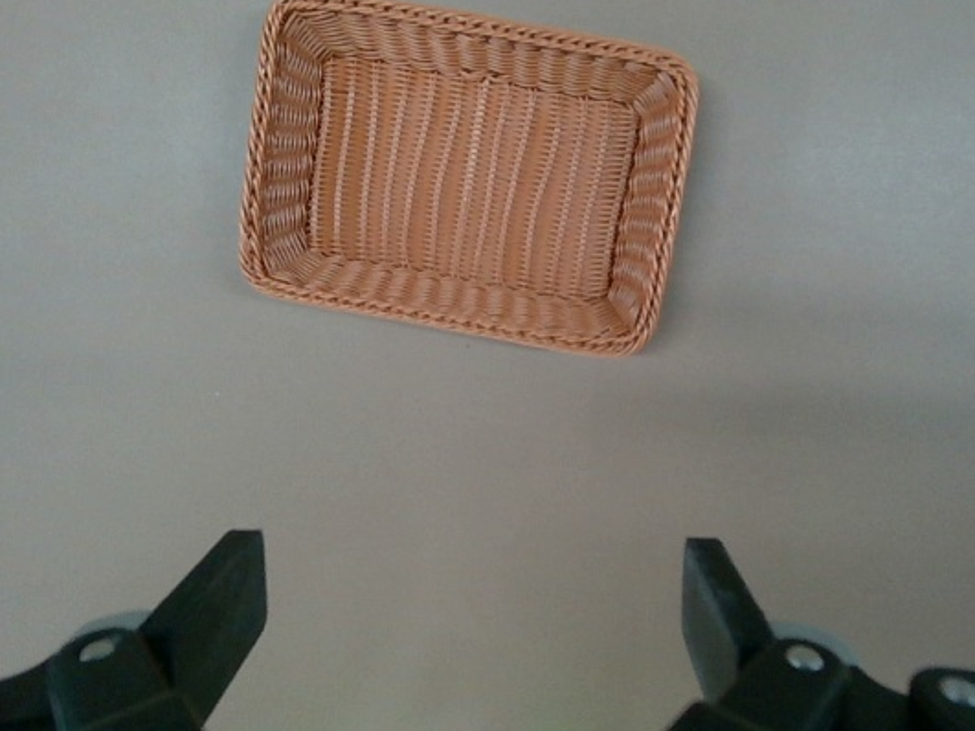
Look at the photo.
Q1. I'm curious how wide the brown basket is.
A1. approximately 10 inches

Q2. What length does the brown basket have?
A2. approximately 14 inches

